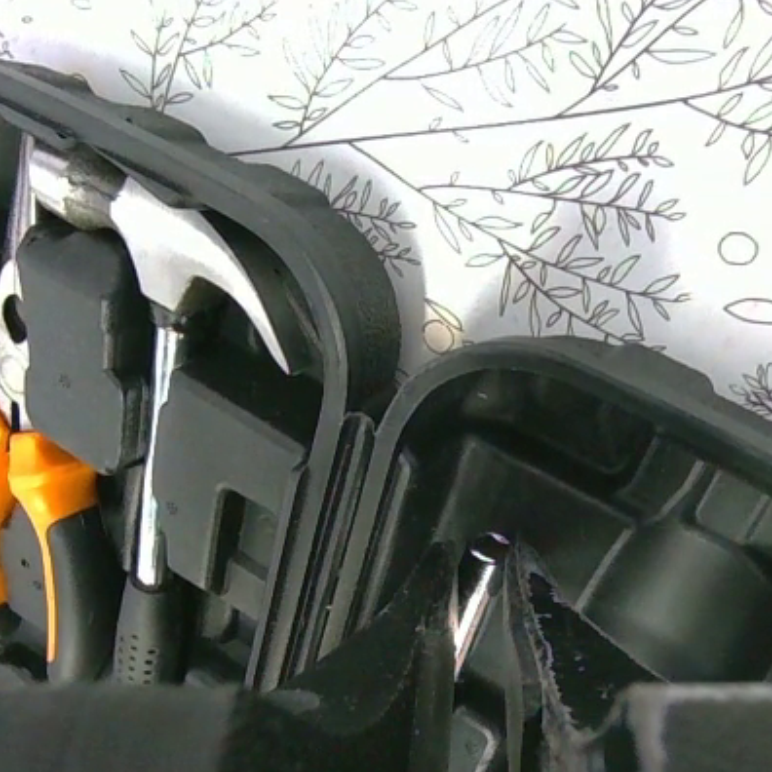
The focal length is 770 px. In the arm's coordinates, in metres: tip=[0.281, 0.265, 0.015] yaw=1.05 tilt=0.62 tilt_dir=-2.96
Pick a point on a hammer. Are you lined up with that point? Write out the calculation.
Hammer: at (178, 252)
Going straight down, the gripper lands at: (483, 560)
Gap right in the picture ≈ -0.058 m
Gap up in the picture ≈ 0.057 m
Picture right, in the arm's axes = (cos(yaw), sin(yaw)) = (cos(1.05), sin(1.05)) = (0.498, 0.867)
Picture up, in the arm's axes = (-sin(yaw), cos(yaw)) = (-0.867, 0.498)
Move = gap right × picture right + gap up × picture up = -0.058 × (0.498, 0.867) + 0.057 × (-0.867, 0.498) = (-0.078, -0.022) m
Target = tip + move = (0.281, 0.265) + (-0.078, -0.022) = (0.203, 0.243) m
Distance to move = √((-0.078)² + (-0.022)²) = 0.081 m
Lined up (within 0.02 m)? 0.081 ≥ 0.02, so no
